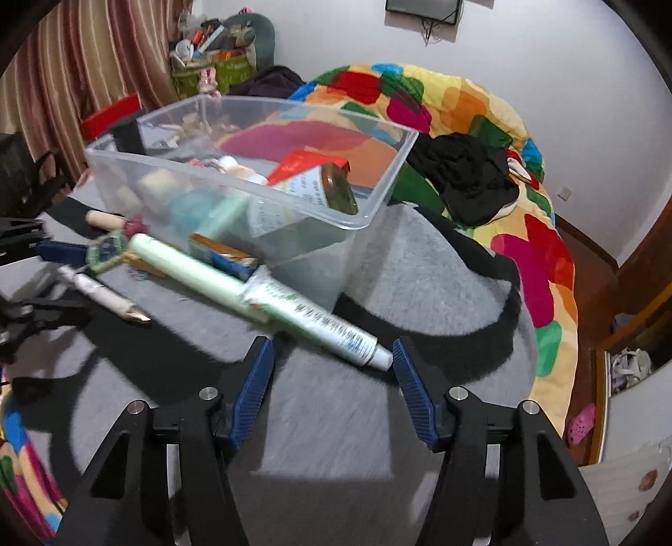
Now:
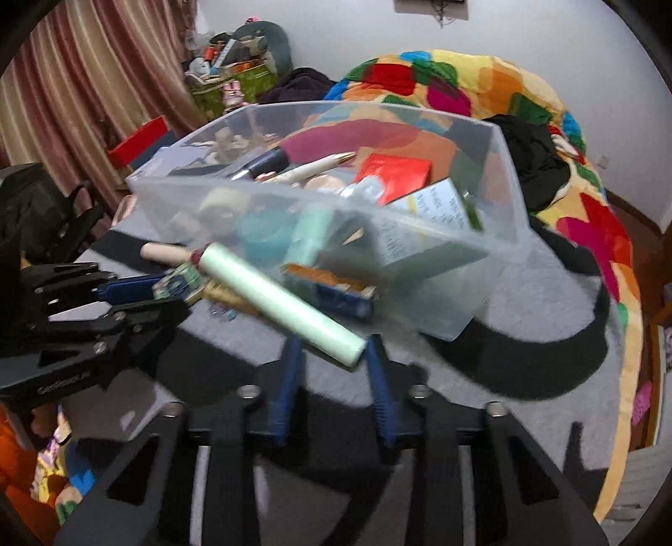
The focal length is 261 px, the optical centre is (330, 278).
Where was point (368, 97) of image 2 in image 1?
[330, 101]
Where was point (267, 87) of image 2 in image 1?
[243, 78]
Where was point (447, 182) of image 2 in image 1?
[319, 167]
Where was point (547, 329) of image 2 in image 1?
[437, 322]
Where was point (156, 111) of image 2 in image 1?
[134, 87]
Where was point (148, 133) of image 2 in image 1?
[121, 108]
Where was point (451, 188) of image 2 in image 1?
[319, 172]
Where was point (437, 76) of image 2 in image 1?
[404, 90]
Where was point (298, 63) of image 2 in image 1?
[278, 60]
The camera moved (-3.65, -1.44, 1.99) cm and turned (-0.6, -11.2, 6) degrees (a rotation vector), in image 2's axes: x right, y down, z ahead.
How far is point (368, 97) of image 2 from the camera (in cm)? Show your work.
Same point in image 1: (330, 101)
Lens distortion: too large to triangulate
Estimated depth: about 54.4 cm
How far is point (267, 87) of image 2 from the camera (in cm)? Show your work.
Same point in image 1: (243, 78)
Lens distortion: too large to triangulate
Estimated depth: about 131.6 cm
